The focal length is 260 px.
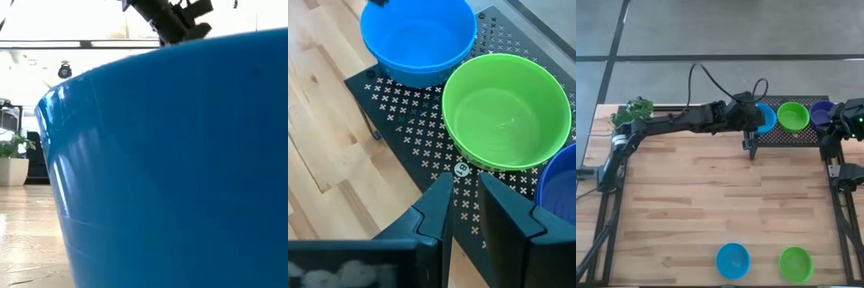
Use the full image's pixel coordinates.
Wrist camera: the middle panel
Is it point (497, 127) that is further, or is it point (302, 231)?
point (302, 231)

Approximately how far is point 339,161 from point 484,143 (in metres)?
0.255

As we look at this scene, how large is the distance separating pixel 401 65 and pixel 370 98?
64mm

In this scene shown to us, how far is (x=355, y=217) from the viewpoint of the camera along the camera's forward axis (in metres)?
0.391

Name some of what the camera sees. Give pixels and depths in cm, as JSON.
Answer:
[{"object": "green bowl", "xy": [506, 109], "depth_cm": 28.3}]

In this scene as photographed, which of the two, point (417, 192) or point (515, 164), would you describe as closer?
point (515, 164)

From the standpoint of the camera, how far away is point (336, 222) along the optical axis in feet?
1.271

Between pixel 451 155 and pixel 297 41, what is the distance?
42.9cm

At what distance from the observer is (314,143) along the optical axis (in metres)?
0.434

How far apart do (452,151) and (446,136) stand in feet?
0.059

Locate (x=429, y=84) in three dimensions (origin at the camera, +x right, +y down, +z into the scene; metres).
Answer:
(-0.003, -0.065, 0.285)

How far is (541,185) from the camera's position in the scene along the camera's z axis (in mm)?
206

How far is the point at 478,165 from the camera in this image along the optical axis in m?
0.256

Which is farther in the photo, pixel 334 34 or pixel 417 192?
pixel 334 34

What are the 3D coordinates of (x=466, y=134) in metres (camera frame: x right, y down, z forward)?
(0.036, -0.011, 0.272)

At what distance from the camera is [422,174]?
0.260m

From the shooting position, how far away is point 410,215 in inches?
2.74

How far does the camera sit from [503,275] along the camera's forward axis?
7.8 centimetres
